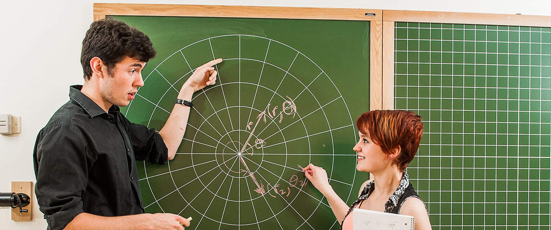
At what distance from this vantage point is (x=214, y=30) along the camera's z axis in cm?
165

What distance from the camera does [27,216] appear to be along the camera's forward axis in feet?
5.37

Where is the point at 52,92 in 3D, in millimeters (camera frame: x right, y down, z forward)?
(-1016, -104, 1656)

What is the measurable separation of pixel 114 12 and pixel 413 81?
1396 mm

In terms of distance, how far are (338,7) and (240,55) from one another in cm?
53

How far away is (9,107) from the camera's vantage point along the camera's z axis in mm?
1653

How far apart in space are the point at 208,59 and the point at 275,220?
795 millimetres

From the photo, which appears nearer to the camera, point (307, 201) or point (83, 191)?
point (83, 191)

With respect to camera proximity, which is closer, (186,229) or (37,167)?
(37,167)

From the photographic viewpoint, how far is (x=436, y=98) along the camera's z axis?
5.62 feet

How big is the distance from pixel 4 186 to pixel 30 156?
180 mm

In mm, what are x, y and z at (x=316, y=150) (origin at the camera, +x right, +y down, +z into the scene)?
(188, 165, 1676)

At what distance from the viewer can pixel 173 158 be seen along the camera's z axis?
163cm

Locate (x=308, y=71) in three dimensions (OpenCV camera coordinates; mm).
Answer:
(155, -201, 1683)

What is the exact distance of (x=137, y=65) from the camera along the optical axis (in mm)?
1324

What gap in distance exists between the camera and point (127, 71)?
4.26 ft

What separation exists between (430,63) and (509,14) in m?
0.44

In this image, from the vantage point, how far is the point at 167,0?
1.70 metres

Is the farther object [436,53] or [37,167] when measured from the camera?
[436,53]

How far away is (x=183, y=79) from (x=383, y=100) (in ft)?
3.02

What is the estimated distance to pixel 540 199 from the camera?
1739 mm
